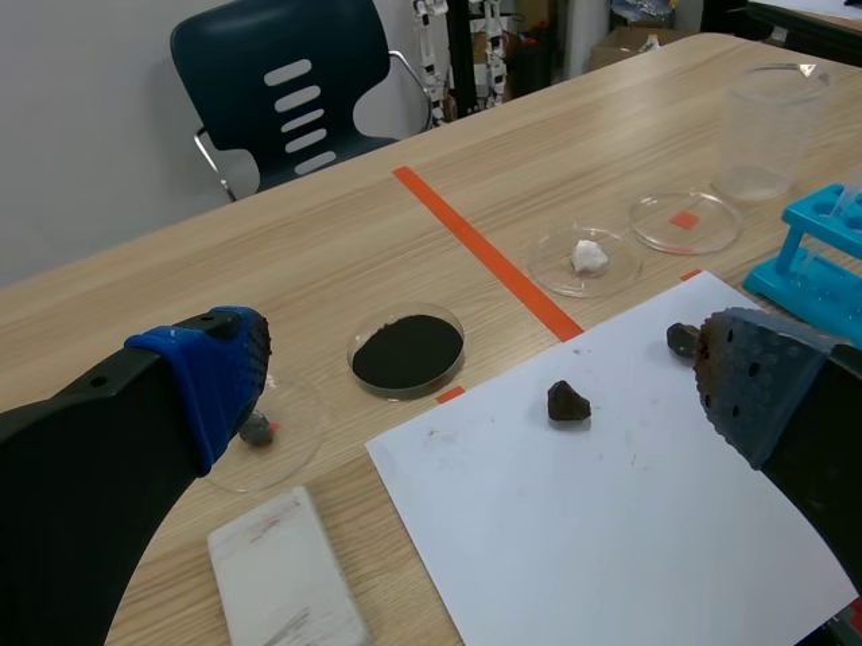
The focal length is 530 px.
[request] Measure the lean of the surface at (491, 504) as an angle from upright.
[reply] 90 degrees
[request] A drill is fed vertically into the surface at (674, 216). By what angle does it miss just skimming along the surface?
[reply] 90 degrees
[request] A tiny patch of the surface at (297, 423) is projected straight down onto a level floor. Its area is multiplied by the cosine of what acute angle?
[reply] 1 degree
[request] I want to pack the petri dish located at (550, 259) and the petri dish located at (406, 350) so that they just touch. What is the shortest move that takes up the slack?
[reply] 0.079m
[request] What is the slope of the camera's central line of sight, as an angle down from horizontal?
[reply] 43 degrees
